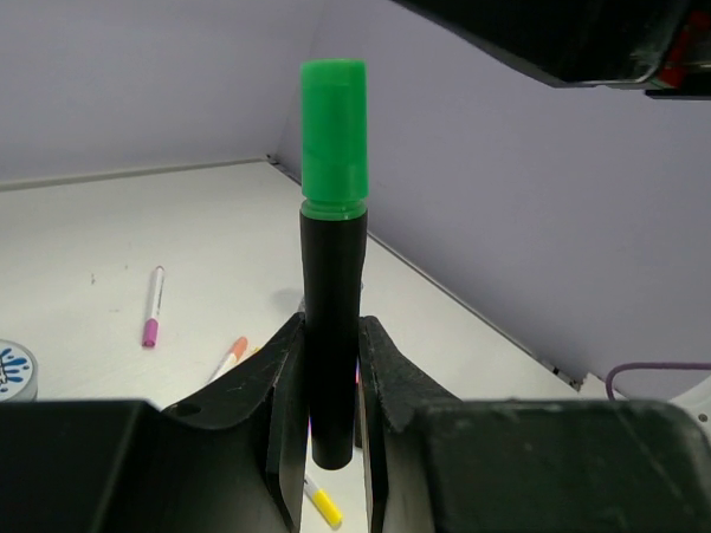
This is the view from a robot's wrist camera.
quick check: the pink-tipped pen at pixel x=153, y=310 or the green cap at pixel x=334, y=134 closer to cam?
green cap
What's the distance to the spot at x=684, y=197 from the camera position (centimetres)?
61.8
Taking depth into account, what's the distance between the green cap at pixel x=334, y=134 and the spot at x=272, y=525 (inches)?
2.9
